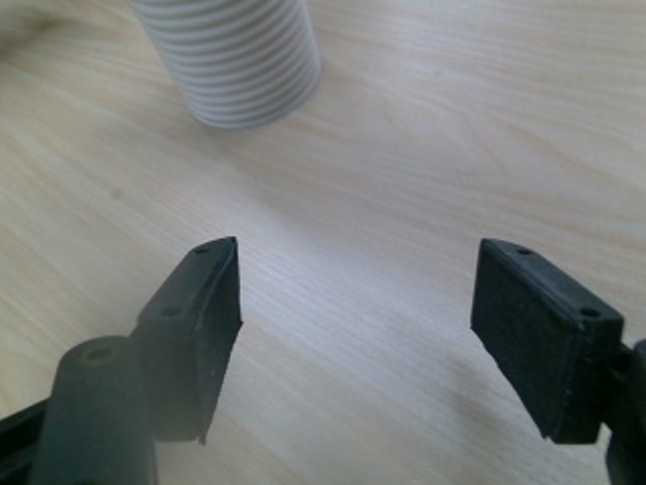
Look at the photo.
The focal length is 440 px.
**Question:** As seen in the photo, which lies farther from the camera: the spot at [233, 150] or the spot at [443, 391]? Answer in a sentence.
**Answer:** The spot at [233, 150] sits farther back.

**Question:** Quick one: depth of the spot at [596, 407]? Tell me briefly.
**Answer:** 7.3 centimeters from the camera.

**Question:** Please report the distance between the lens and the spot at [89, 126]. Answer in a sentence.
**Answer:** The camera is 24.0 centimeters from the spot at [89, 126].

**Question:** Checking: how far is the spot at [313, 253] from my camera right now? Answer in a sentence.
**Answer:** I'd say 16.6 centimeters.

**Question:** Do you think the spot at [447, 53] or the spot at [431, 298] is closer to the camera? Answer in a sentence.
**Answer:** The spot at [431, 298] is nearer the lens.

